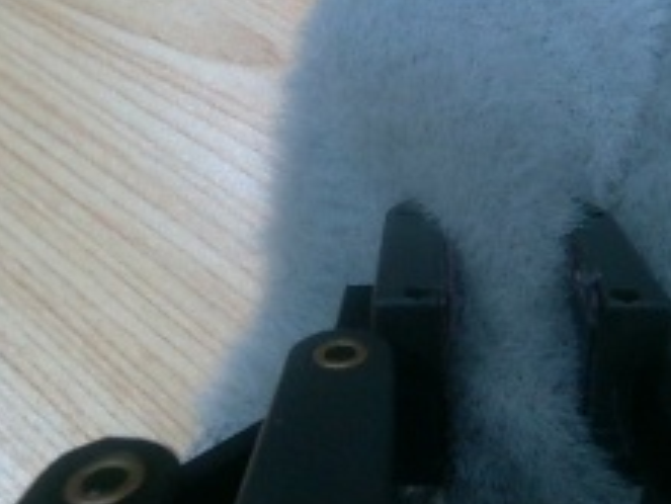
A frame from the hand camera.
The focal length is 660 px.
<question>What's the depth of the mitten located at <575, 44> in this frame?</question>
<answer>12.6 cm.</answer>
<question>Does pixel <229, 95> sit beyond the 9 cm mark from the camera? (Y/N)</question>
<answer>Y.</answer>
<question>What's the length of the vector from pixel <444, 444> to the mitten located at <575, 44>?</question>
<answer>8.6 cm.</answer>
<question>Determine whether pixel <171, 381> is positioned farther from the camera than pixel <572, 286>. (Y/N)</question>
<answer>Y.</answer>
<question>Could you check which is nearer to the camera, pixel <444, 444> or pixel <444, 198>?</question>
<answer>Pixel <444, 444>.</answer>
